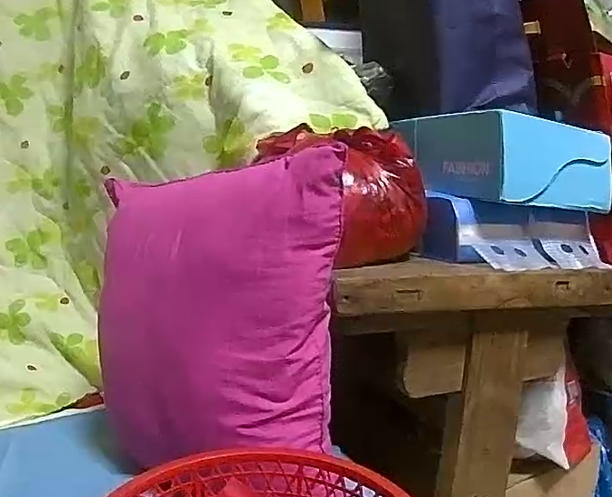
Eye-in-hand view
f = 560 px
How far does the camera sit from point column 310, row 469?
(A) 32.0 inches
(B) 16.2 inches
(B)
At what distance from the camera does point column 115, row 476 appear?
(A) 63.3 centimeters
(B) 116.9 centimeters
(A)
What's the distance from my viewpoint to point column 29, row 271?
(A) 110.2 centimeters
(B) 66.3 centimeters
(A)
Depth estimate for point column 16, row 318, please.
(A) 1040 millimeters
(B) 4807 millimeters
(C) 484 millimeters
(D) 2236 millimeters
(A)
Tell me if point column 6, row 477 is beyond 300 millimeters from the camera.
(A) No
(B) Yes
(B)
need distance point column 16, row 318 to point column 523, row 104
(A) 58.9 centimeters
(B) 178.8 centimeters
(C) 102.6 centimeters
(C)
